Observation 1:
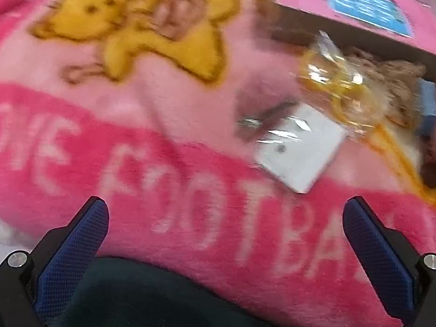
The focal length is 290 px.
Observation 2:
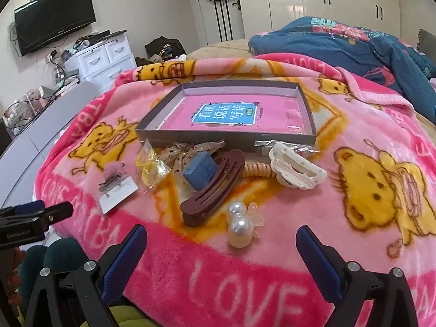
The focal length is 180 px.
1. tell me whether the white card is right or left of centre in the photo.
Left.
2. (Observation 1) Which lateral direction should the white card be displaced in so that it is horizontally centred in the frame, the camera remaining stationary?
Left.
